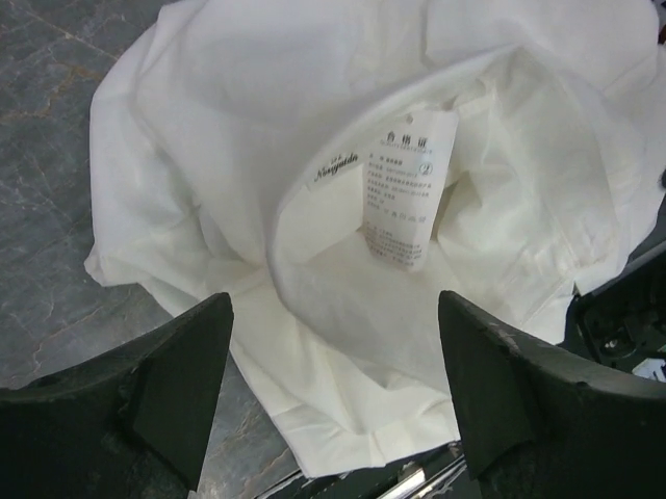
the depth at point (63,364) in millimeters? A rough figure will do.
249 millimetres
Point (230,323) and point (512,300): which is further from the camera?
point (512,300)
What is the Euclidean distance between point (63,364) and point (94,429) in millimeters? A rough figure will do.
229 millimetres
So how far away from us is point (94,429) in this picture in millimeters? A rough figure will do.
65 millimetres
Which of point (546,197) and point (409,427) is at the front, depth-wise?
point (546,197)
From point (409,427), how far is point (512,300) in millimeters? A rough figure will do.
119 millimetres
